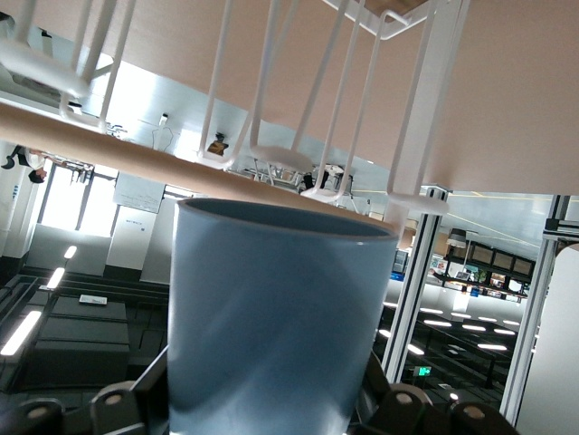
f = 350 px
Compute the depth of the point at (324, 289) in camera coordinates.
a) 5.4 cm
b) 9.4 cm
b
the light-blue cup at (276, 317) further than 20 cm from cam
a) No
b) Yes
a
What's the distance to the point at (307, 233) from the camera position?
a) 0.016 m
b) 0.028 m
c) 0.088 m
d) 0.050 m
c
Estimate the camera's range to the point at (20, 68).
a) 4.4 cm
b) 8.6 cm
b
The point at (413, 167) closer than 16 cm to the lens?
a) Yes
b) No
b
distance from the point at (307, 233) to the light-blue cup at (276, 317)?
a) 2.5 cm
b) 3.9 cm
a
